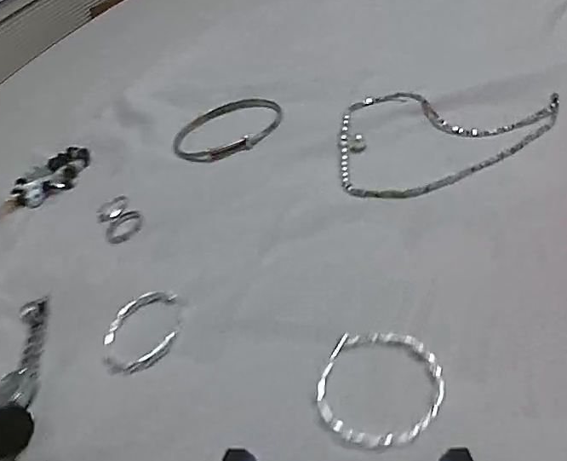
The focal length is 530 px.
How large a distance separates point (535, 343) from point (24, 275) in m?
0.255

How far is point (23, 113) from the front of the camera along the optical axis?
0.559 meters

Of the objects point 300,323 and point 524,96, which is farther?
point 524,96

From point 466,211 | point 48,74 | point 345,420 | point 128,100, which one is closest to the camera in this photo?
point 345,420

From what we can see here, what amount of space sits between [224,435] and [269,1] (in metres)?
0.552

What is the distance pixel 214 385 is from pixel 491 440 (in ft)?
0.301

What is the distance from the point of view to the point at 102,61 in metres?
0.608

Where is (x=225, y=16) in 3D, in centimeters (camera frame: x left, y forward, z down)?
(7.4, 58.6, -25.6)

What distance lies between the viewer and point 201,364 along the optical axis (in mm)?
179

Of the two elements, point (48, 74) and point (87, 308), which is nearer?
point (87, 308)

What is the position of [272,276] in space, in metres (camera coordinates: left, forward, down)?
(0.004, 0.204, 0.018)

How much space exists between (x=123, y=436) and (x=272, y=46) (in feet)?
1.169

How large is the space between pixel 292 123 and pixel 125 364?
0.565 feet

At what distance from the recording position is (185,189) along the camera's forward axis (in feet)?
0.914

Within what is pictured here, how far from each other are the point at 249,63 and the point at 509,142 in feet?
0.804

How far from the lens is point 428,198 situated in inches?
8.44

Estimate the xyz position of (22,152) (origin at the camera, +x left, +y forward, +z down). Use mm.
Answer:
(239, 436, -79)

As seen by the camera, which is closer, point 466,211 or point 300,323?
point 300,323

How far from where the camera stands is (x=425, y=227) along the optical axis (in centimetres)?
20.2

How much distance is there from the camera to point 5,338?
0.229 meters

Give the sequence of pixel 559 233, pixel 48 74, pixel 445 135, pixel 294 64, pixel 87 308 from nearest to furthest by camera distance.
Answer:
pixel 559 233 < pixel 87 308 < pixel 445 135 < pixel 294 64 < pixel 48 74

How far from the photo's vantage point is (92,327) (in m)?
0.214

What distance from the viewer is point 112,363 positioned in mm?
193
